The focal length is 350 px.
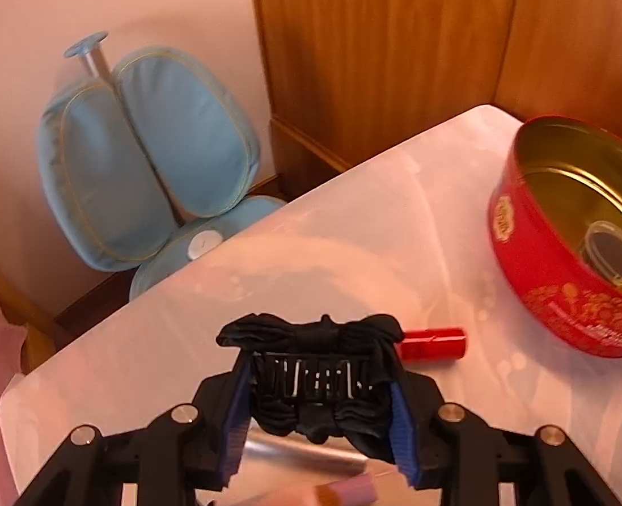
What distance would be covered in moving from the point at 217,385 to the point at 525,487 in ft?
0.285

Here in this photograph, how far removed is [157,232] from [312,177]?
0.587m

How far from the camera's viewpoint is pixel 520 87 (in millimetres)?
436

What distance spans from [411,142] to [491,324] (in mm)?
251

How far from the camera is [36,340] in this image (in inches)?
31.45

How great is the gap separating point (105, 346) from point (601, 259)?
1.620ft

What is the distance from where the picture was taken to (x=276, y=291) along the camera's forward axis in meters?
0.300

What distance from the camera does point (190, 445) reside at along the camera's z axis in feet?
0.225

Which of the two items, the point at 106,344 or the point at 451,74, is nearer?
the point at 106,344

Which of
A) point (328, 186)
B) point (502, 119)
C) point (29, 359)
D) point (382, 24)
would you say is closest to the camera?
point (328, 186)

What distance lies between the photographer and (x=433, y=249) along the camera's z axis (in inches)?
12.37

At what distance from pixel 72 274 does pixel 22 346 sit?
35.4 cm

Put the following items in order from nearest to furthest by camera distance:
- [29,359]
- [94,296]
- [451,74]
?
[451,74], [29,359], [94,296]

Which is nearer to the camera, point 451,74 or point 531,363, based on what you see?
point 531,363

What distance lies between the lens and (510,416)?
0.215 metres

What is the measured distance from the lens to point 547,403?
21.5 centimetres

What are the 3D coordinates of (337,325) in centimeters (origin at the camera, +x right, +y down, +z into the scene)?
(0.9, 2.4, 11.3)

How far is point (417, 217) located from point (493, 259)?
0.087 meters

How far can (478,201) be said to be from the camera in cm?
34.7

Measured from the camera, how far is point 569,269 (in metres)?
0.206

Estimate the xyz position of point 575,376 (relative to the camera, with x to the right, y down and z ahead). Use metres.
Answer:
(0.229, 0.105, 0.223)

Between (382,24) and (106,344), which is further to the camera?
(382,24)

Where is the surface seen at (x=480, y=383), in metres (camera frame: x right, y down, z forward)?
(0.133, 0.102, 0.235)
